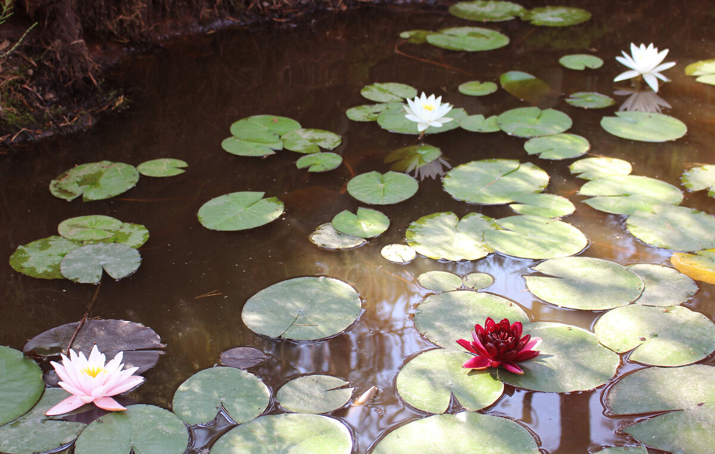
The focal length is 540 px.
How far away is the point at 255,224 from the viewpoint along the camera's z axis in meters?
2.55

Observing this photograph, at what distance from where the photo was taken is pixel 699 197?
269cm

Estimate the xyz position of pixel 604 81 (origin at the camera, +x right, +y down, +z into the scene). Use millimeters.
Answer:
(1769, -1043, 3891)

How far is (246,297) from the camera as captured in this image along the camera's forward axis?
220 centimetres

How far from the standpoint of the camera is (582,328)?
79.1 inches

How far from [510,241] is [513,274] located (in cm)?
19

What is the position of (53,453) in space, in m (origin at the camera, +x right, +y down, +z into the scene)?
(-0.90, 0.67, 1.62)

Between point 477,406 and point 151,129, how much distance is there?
259 cm

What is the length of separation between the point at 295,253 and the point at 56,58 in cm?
234

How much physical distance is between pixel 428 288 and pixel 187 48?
126 inches

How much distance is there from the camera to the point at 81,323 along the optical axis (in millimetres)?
2059

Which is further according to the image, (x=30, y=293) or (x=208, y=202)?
(x=208, y=202)

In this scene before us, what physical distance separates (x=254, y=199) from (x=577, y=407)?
1.71 m

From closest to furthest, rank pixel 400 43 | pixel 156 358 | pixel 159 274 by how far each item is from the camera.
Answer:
pixel 156 358
pixel 159 274
pixel 400 43

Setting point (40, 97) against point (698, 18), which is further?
point (698, 18)

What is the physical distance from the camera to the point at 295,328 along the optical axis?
6.65 ft

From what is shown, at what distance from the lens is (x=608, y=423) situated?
5.57 ft

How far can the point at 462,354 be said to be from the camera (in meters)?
1.92

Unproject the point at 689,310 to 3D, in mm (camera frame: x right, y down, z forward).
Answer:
(1247, 313, 2043)

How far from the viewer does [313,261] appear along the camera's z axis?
2.39 m

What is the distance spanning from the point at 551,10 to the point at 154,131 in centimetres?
383

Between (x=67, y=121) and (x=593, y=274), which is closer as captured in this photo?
(x=593, y=274)

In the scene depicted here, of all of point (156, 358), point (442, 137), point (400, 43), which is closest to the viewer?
point (156, 358)
